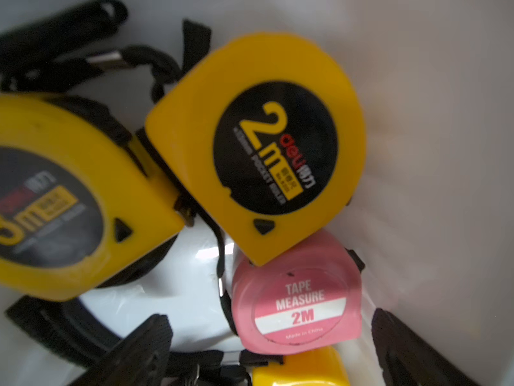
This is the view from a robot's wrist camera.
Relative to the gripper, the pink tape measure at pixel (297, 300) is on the right.
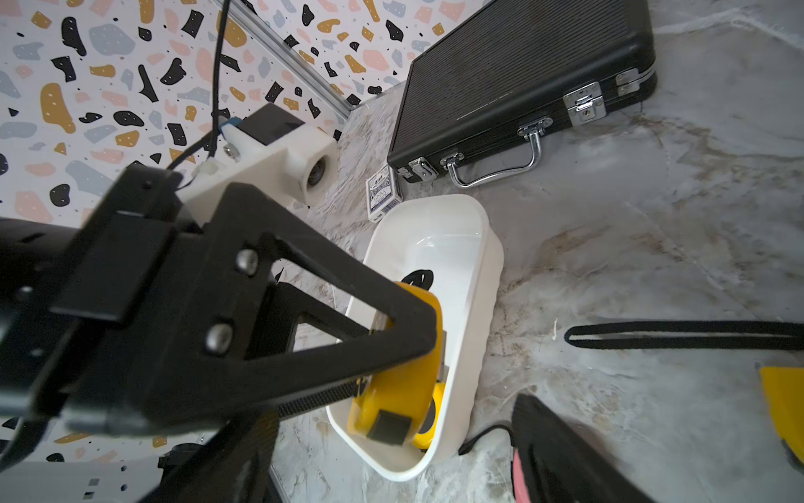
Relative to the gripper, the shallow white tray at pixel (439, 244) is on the right.
